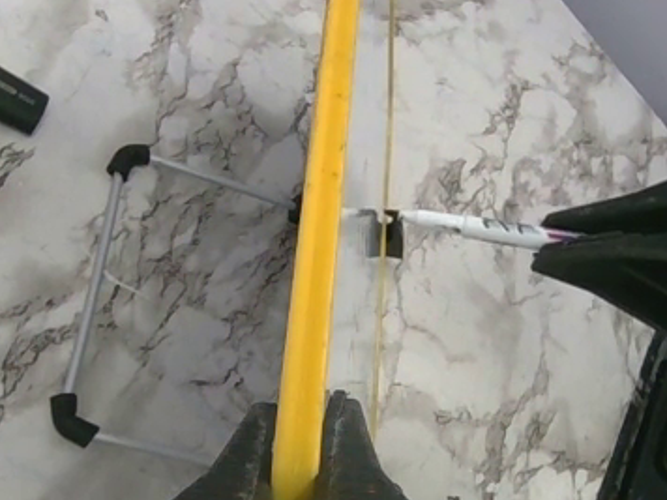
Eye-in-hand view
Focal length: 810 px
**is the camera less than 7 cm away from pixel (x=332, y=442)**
No

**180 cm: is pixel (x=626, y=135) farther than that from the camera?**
No

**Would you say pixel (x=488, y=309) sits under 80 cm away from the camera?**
Yes

